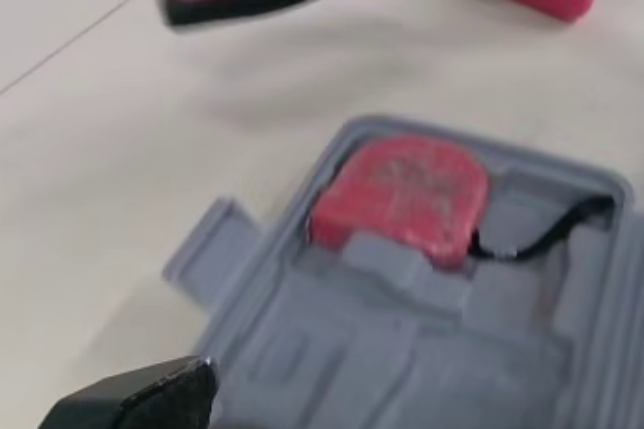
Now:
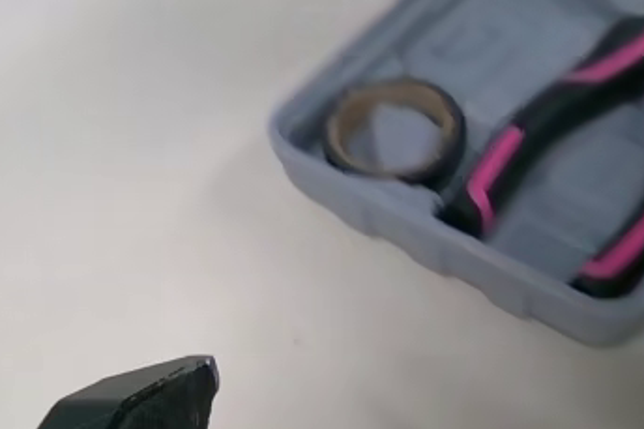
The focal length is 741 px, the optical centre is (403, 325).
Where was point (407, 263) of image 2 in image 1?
out of view
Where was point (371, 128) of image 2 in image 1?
out of view
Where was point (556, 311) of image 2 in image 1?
out of view
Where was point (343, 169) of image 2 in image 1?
out of view
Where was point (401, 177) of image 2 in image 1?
out of view
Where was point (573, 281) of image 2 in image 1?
out of view
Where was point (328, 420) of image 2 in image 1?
out of view
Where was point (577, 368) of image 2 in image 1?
out of view
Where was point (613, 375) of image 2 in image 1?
out of view
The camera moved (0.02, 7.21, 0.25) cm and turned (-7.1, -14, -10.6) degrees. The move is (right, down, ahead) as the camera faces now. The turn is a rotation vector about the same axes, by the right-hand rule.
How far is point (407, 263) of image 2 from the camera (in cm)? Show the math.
Match in image 1: out of view, so can't triangulate
Depth by eye ≈ 20.1 cm
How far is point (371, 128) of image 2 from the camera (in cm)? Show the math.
Match in image 1: out of view, so can't triangulate
Depth by eye ≈ 21.9 cm
